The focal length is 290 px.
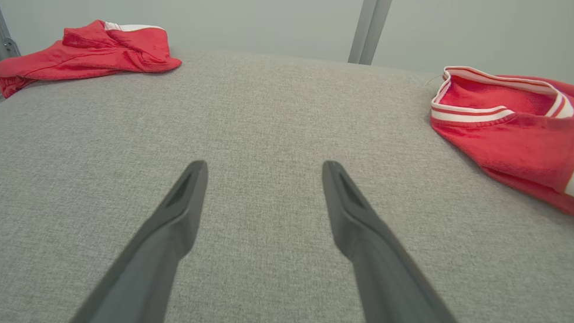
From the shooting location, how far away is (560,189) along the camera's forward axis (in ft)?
0.772

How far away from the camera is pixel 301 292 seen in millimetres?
180

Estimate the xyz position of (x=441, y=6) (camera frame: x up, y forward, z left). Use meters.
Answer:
(0.385, 0.731, -0.382)

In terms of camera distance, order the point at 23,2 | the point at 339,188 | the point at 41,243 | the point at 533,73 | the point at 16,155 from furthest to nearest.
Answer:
the point at 533,73
the point at 23,2
the point at 16,155
the point at 41,243
the point at 339,188

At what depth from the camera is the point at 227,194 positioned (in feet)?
0.716

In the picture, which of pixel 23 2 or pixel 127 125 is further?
pixel 23 2

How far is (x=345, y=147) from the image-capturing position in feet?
0.910

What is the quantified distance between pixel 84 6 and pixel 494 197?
926mm

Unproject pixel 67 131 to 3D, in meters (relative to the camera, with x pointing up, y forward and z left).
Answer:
(0.028, 0.248, 0.207)

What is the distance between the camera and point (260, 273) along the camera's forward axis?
0.183 m

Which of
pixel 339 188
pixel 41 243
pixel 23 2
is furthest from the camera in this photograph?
pixel 23 2

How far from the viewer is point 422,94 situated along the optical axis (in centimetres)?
39.4

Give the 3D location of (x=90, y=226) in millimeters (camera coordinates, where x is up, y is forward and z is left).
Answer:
(-46, 184, 135)

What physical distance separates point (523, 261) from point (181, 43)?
807 mm

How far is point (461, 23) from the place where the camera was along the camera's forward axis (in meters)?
0.756

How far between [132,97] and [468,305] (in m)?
0.350

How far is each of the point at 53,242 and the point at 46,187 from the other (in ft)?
0.177

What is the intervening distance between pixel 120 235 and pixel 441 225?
0.760 feet

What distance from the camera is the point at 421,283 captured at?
0.065m

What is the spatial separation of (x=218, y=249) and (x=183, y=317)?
4.4 centimetres

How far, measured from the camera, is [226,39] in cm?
75.2

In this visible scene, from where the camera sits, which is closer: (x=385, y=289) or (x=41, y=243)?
(x=385, y=289)
